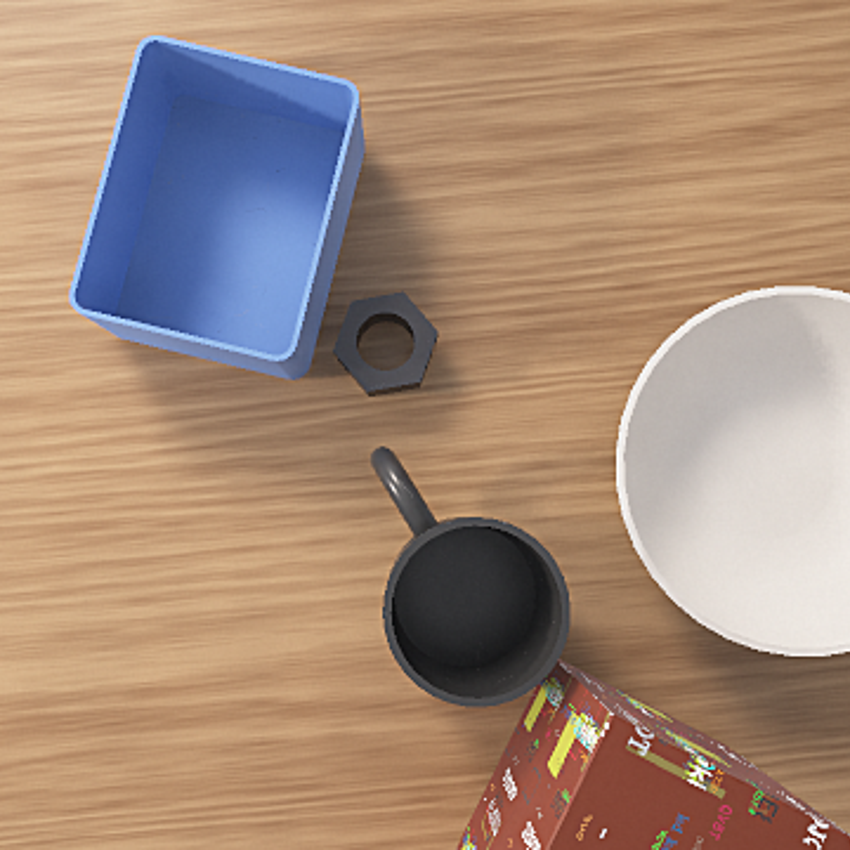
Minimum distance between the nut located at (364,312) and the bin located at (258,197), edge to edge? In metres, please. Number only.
0.010
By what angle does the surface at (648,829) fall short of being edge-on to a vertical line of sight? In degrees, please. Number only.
90
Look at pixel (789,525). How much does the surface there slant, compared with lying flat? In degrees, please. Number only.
0
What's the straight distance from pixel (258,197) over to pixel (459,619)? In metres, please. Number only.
0.202
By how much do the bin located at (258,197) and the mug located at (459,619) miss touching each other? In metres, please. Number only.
0.047
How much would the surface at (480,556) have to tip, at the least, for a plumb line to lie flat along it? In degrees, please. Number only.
90
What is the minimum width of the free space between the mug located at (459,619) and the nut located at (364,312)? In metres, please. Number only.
0.030
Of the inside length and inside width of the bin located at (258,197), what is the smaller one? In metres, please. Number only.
0.085
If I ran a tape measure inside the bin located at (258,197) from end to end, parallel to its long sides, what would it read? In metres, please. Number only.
0.109
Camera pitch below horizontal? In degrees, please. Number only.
85
